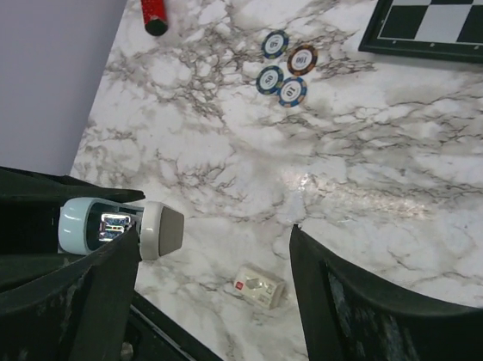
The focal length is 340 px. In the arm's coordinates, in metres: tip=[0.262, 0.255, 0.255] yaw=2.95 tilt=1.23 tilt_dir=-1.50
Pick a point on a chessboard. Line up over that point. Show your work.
Chessboard: pixel (436, 22)
Going straight down, the gripper lands at: (364, 265)
Offset right in the image ≈ 0.099 m
Offset up in the image ≈ 0.219 m
Image right, in the arm's axes = (cos(yaw), sin(yaw)) = (cos(2.95), sin(2.95)) = (-0.982, 0.190)
Image up, in the arm's axes = (-sin(yaw), cos(yaw)) = (-0.190, -0.982)
Move = offset right × image right + offset up × image up = 0.099 × (-0.982, 0.190) + 0.219 × (-0.190, -0.982) = (-0.139, -0.196) m
New position = tip + move = (0.262, 0.255) + (-0.139, -0.196) = (0.123, 0.059) m
Length of the move = √((-0.139)² + (-0.196)²) = 0.240 m
Lined up already (within 0.02 m)? 0.240 ≥ 0.02, so no
